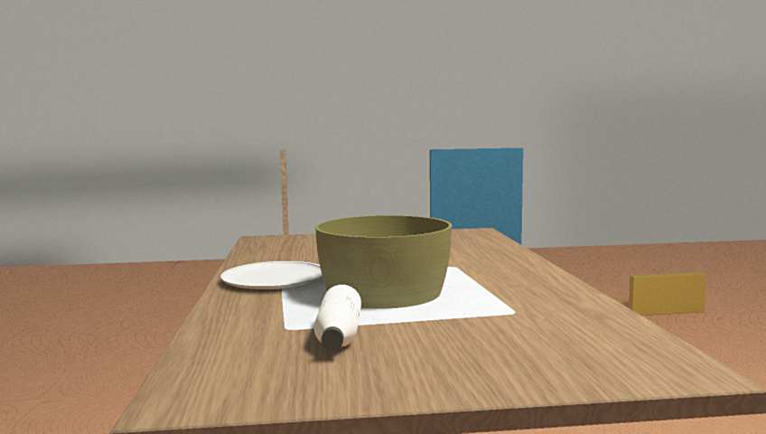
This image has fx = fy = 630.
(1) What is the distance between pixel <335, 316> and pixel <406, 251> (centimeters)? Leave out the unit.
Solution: 22.8
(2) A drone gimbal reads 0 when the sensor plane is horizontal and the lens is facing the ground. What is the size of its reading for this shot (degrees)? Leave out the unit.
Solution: 82
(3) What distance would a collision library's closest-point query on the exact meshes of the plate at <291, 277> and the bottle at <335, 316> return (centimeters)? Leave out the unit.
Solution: 20.5
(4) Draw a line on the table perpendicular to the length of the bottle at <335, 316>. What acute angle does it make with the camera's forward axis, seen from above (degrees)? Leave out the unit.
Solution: 89
